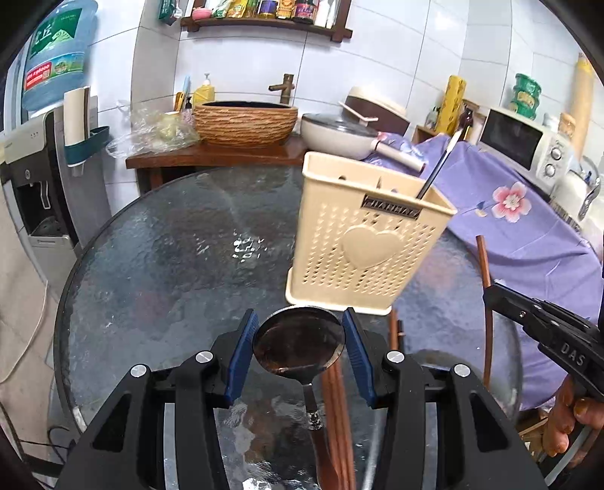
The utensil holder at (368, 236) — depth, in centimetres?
Its depth is about 19.6 centimeters.
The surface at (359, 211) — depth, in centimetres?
Its depth is about 18.1 centimeters.
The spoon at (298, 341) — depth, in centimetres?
Its depth is about 11.9 centimeters.
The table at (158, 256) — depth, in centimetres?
Its depth is about 28.6 centimeters.
